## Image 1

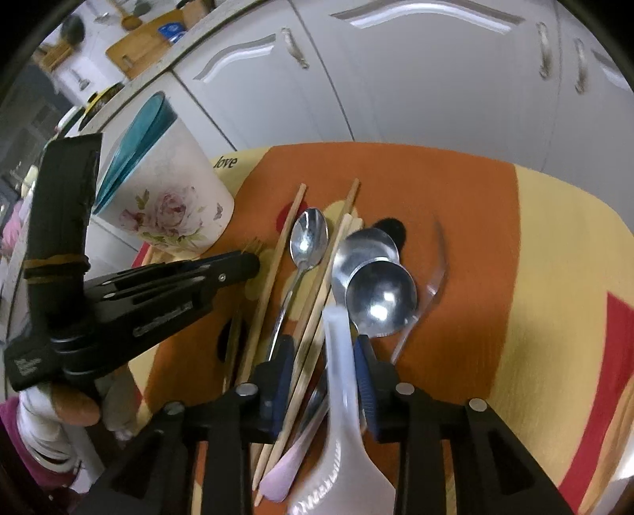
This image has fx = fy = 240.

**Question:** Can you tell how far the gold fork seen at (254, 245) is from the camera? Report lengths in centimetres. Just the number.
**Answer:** 19.8

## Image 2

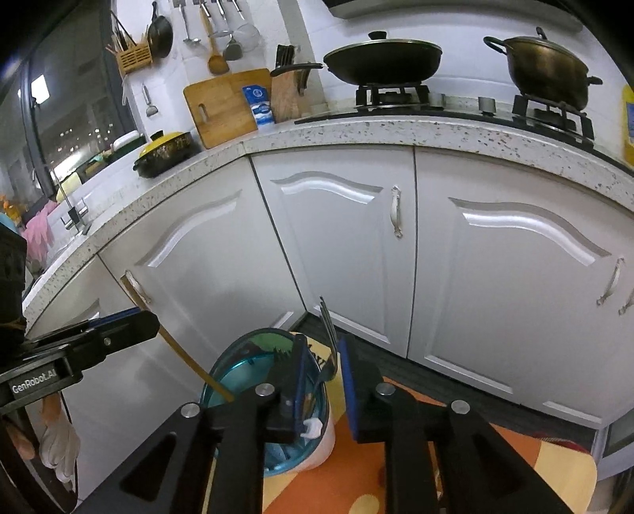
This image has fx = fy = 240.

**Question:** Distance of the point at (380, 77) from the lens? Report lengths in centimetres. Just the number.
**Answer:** 42.8

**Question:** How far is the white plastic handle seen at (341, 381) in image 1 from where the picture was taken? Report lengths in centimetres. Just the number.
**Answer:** 10.5

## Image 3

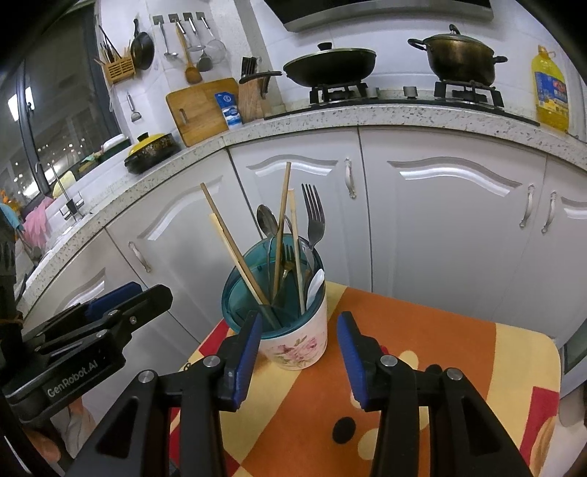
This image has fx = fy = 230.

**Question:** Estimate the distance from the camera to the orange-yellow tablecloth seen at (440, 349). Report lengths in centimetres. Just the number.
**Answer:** 24.4

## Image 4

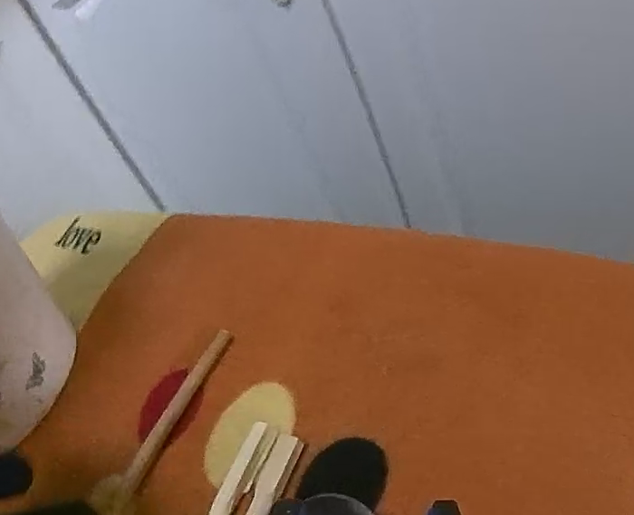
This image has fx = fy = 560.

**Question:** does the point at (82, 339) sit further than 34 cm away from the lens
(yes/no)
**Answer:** No

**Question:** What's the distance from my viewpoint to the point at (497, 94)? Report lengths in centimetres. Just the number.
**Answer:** 45.7

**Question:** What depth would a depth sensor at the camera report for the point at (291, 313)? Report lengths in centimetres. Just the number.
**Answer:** 21.4

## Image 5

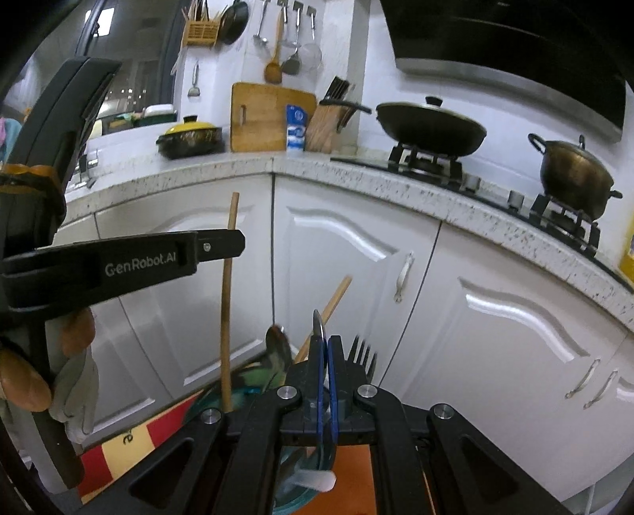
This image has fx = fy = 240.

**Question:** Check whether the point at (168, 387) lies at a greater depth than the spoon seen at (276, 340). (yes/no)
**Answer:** Yes

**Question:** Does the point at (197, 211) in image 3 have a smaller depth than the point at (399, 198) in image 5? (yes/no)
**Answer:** No

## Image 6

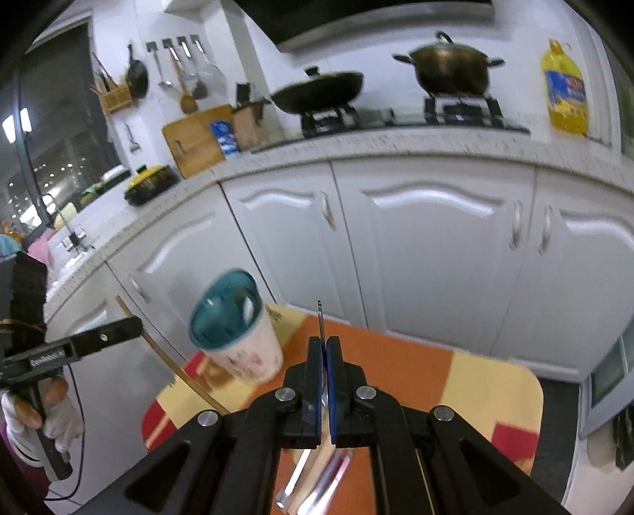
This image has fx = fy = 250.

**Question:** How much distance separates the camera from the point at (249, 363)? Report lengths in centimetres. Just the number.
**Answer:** 30.9

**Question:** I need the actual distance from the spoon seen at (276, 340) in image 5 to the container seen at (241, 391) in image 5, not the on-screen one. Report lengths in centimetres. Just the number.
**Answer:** 6.5

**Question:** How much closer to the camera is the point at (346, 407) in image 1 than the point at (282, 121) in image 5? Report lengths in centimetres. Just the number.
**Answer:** 70.3

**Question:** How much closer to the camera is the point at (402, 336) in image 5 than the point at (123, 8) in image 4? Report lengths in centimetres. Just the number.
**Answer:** 8.1

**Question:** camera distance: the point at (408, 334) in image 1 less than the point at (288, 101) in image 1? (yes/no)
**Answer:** Yes

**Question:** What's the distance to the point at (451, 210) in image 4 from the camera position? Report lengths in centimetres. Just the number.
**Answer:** 59.5

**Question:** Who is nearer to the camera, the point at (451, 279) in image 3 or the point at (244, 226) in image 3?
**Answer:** point at (451, 279) in image 3

